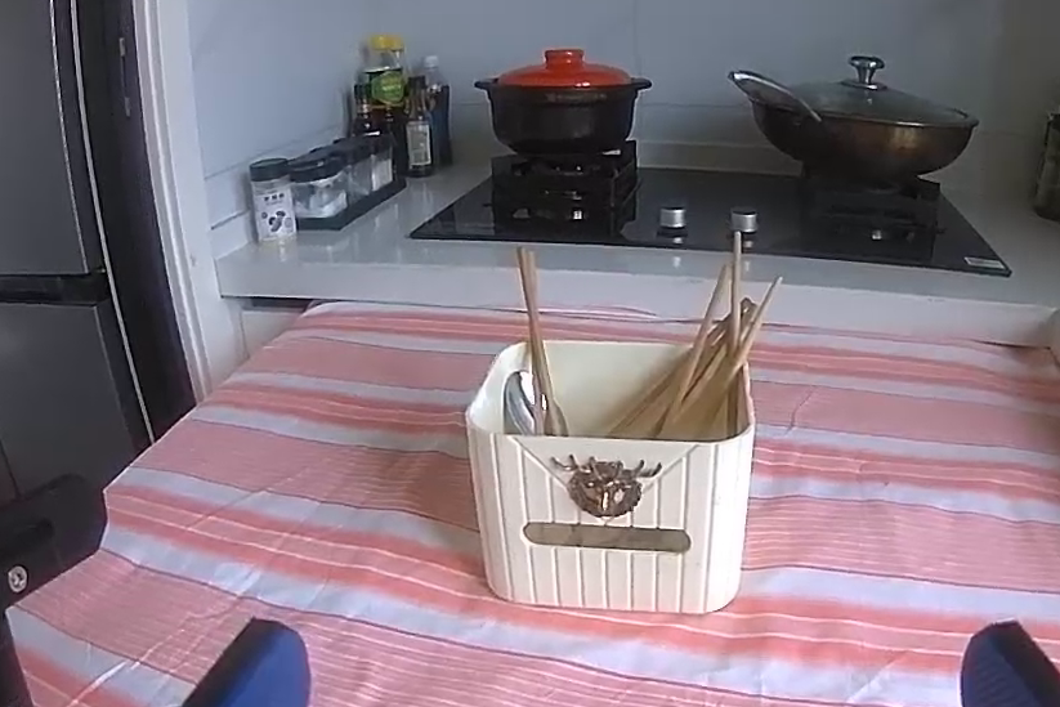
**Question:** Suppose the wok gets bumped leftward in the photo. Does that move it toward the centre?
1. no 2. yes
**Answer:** 2

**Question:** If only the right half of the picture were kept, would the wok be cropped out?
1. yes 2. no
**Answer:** 2

